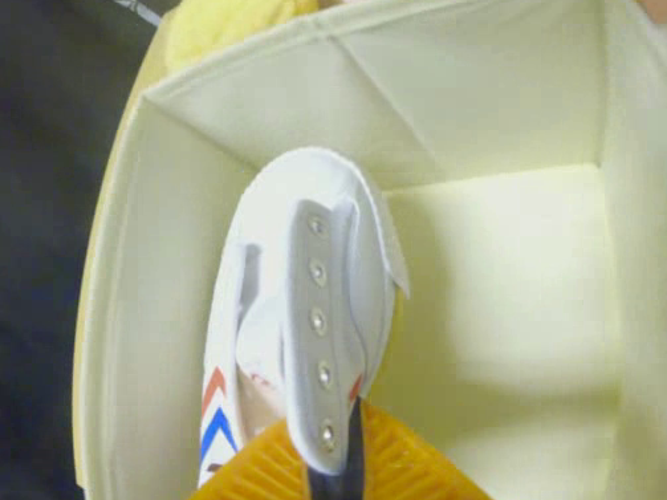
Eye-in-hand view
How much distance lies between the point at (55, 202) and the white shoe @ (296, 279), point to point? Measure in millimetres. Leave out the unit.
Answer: 587
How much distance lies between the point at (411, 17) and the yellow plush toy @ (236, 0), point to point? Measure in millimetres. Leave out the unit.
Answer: 254
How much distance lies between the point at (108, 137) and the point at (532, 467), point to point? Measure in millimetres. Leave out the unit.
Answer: 717
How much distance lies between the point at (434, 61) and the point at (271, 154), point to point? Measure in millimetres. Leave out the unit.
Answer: 104
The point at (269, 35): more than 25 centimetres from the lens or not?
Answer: no
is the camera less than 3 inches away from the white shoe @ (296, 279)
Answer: no
